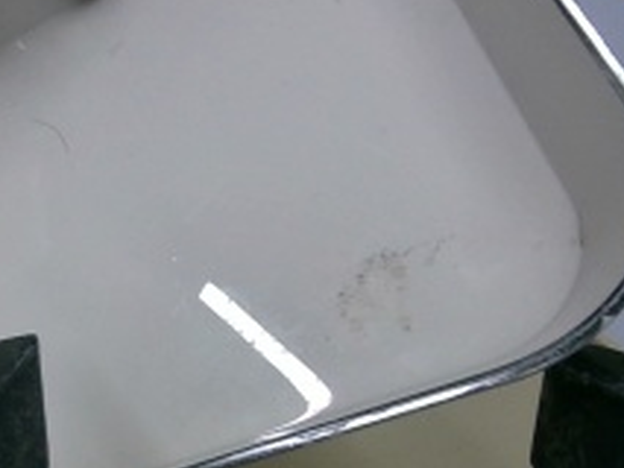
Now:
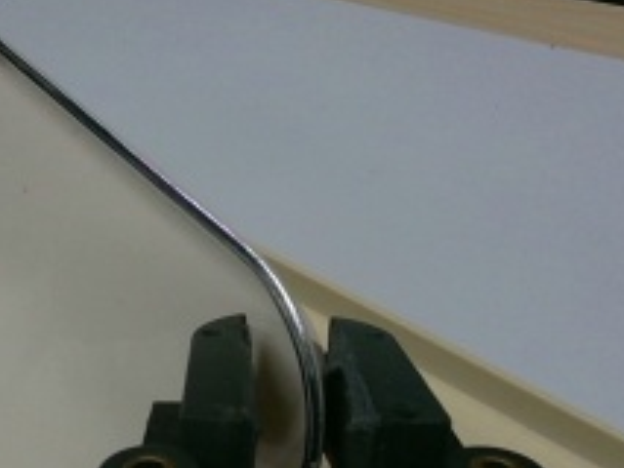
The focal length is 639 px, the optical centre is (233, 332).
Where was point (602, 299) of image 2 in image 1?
out of view
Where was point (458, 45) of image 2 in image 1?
out of view
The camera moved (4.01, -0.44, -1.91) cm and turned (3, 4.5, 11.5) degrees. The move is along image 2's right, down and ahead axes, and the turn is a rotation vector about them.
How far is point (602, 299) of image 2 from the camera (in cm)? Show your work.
Same point in image 1: out of view, so can't triangulate
Depth by eye ≈ 24.0 cm
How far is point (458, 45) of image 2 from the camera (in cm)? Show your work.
Same point in image 1: out of view, so can't triangulate
Depth by eye ≈ 36.3 cm
